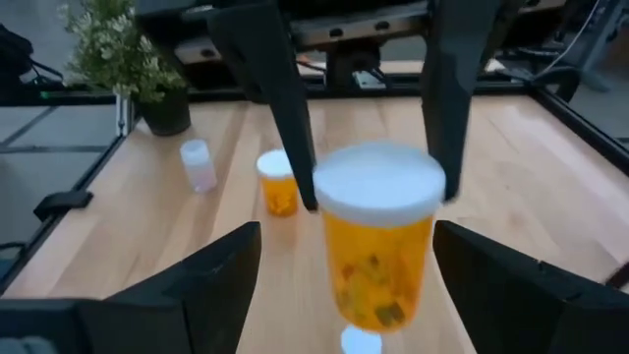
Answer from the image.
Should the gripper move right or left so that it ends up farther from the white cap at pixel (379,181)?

left

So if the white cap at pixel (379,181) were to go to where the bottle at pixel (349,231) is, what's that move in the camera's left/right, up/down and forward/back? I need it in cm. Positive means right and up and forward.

-1.0, -1.6, 0.0

